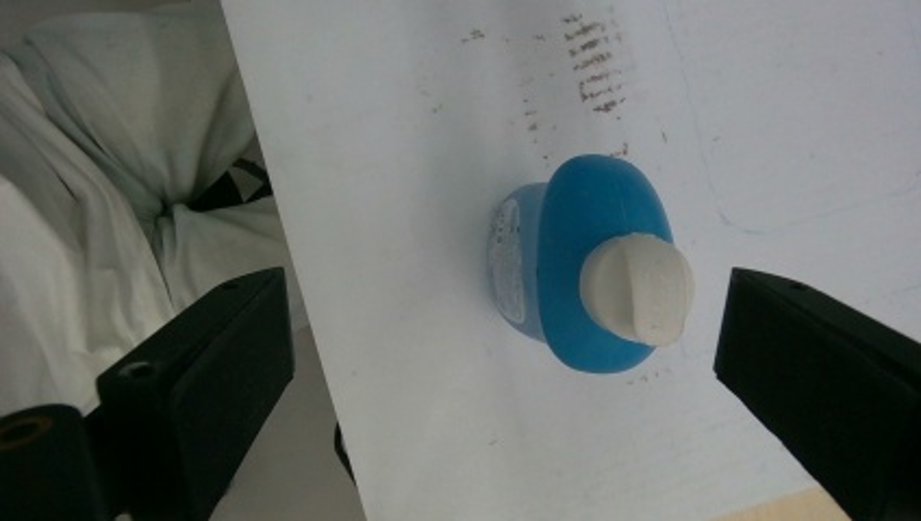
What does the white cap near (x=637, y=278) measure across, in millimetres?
That'd be about 31 millimetres.
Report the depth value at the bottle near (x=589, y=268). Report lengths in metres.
0.147 metres from the camera.
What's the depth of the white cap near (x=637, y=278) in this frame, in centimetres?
Around 13.5 centimetres.
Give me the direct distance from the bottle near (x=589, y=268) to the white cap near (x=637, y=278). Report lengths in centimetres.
~1.6 centimetres
